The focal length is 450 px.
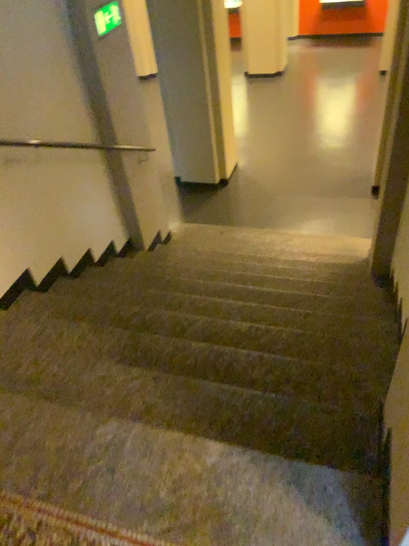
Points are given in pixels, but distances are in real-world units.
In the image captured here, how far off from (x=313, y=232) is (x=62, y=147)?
297 cm

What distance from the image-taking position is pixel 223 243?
14.5ft

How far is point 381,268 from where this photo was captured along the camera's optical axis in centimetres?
315

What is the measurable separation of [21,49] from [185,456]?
93.6 inches

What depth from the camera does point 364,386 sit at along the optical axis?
1.79 m

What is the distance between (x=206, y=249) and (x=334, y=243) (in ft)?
4.46

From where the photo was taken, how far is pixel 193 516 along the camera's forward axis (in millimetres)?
1222

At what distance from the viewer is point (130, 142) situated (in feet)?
12.1

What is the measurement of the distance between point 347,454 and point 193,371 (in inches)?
29.4

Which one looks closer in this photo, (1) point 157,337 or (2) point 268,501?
(2) point 268,501

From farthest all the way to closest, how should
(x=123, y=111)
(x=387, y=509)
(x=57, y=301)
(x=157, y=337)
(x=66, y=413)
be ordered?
1. (x=123, y=111)
2. (x=57, y=301)
3. (x=157, y=337)
4. (x=66, y=413)
5. (x=387, y=509)

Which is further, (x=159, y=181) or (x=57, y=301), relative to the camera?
(x=159, y=181)

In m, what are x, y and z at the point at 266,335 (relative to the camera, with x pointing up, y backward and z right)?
(-0.35, -2.35, 0.33)

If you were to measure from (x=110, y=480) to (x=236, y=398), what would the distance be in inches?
22.0

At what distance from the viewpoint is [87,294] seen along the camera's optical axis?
2.86 metres

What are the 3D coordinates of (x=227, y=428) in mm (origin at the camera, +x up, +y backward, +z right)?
(-560, -1562, 85)

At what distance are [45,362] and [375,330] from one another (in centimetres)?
165

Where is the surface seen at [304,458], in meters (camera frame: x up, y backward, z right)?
(-0.61, -1.44, 0.32)

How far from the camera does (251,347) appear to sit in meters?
2.20

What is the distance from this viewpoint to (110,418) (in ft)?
5.28

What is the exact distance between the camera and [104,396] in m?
1.72

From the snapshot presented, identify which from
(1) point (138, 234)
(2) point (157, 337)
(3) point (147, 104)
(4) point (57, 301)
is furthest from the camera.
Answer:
(1) point (138, 234)

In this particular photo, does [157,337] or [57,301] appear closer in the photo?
[157,337]
